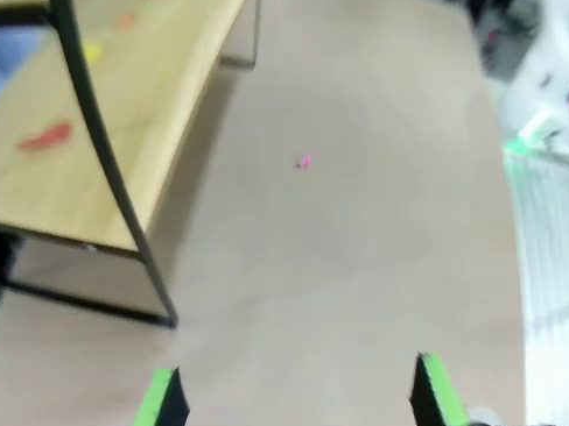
How far back from the lens is the spot at column 494, row 238? A rough figure will do. 20 in.
Does the spot at column 524, row 404 appear deeper in the image than the spot at column 21, row 52? Write 1 for yes and 0 for no. 0
Is the spot at column 548, row 37 further back in the scene than the spot at column 480, row 317? Write 1 for yes and 0 for no. 1
Is the spot at column 352, row 420 less than 20 in from the camera? Write 1 for yes and 0 for no. 1
From the spot at column 352, row 420, how far is the spot at column 548, row 37? A rough figure will do. 30 in.
Range to the spot at column 177, row 416? A rough figure will do. 5 in.
Please estimate how far the spot at column 524, row 404 lies from the spot at column 21, row 52. A rough figure will do. 31 in.
